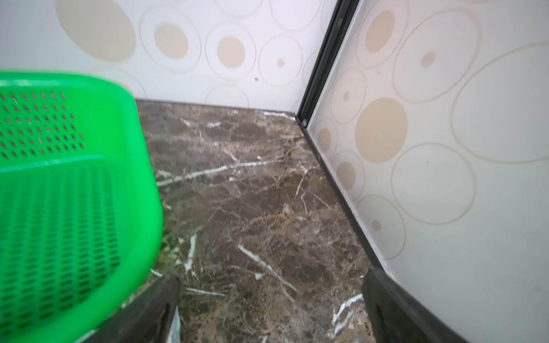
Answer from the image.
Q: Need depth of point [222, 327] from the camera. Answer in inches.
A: Roughly 7.3 inches from the viewpoint.
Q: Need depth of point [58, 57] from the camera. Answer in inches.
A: Roughly 13.4 inches from the viewpoint.
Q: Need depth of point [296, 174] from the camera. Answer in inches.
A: Roughly 13.8 inches from the viewpoint.
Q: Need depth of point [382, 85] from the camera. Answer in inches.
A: Roughly 13.0 inches from the viewpoint.
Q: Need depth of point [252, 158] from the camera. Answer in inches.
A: Roughly 13.7 inches from the viewpoint.
